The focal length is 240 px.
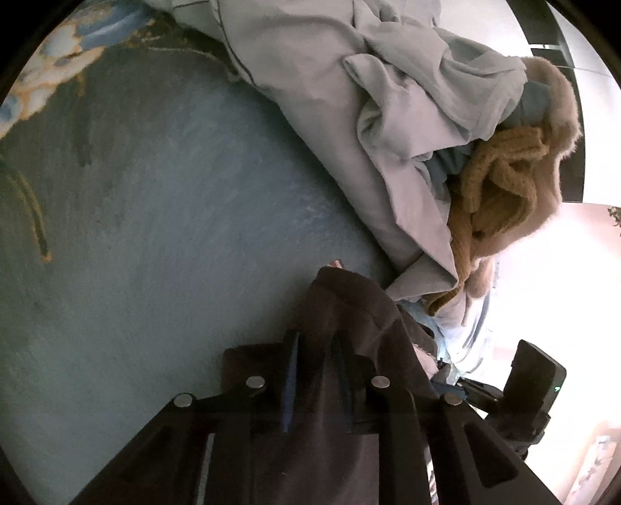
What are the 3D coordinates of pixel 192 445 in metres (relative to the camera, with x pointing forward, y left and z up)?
(0.048, 0.035, -0.052)

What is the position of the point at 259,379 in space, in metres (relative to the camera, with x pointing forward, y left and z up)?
(0.079, 0.019, -0.041)

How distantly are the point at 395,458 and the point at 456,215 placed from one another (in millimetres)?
251

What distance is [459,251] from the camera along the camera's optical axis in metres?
0.221

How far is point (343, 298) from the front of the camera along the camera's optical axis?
12.8 centimetres

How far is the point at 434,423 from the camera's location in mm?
60

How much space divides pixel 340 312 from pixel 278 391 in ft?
0.199

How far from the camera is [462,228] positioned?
223 millimetres

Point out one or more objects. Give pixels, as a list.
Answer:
- teal patterned carpet (163, 218)

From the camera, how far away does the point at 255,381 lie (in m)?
0.077

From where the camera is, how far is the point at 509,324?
1.383 metres

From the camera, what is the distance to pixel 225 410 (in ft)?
0.205

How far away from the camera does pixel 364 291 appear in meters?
0.127
